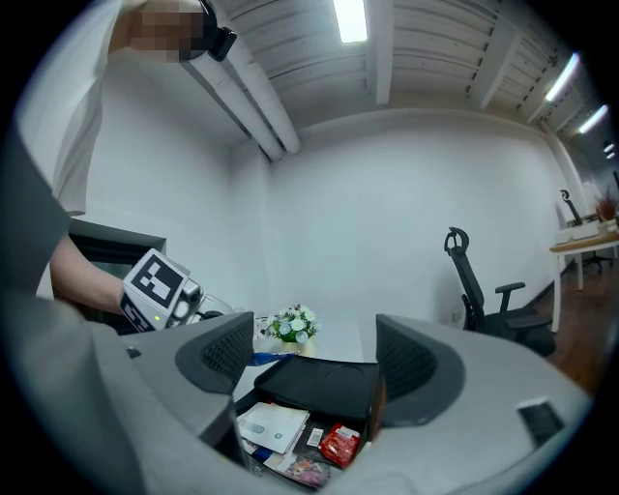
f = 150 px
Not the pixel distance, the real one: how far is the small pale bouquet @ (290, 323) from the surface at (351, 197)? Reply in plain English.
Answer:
114.3 centimeters
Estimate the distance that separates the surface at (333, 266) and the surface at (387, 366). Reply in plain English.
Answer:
Somewhere around 118.0 centimeters.
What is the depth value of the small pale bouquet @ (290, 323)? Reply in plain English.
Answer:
Approximately 42.4 centimeters.
